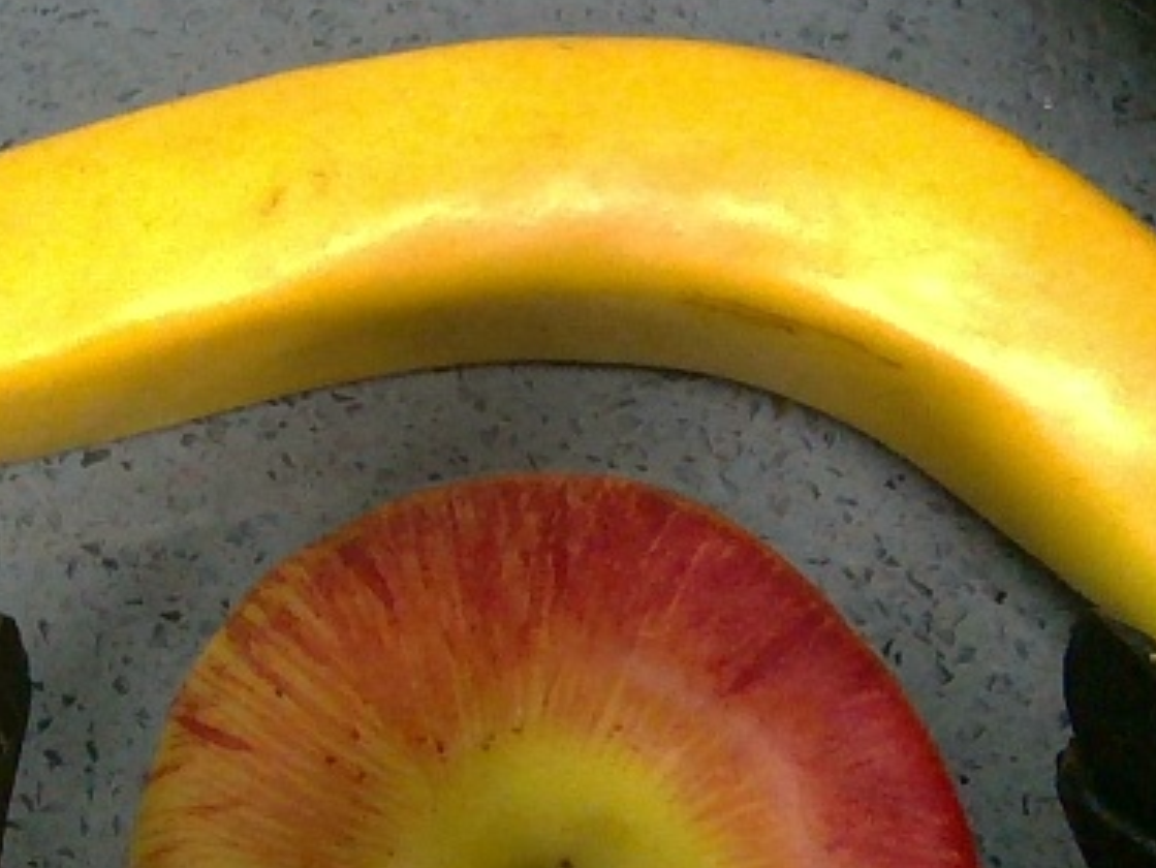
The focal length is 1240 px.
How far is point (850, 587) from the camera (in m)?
0.15
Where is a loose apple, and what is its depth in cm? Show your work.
Position in the image: (661, 671)
Opposite edges: (147, 787), (953, 787)
Size in the image = 953 − 147 = 806 px
Physical size ≈ 5.6 cm
Distance from the camera = focal length × physical size / size in the image = 1240 × 5.6 / 806 = 8.6 cm
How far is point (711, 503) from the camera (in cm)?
15.8
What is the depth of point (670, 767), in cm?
8.2
